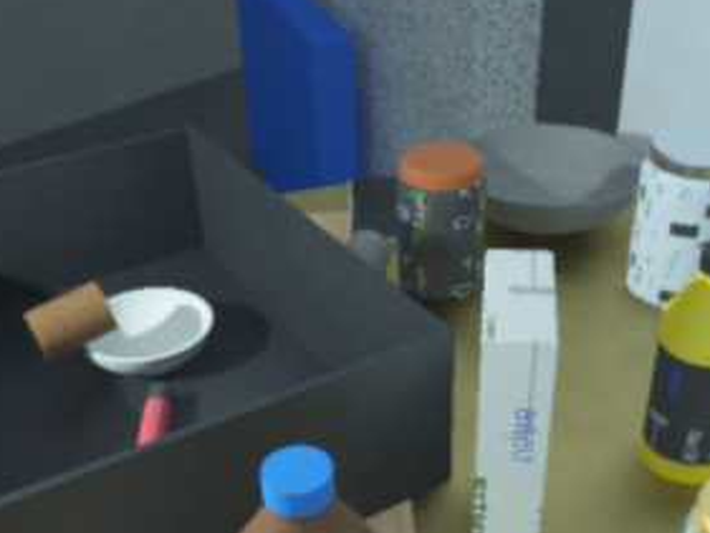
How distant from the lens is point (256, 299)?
849 mm

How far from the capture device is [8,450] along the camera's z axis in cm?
68.3

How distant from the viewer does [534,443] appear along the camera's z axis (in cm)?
50.7

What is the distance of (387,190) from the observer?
101.6 cm

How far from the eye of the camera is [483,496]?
53.0 cm

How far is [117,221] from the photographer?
87.8 cm

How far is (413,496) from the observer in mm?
627
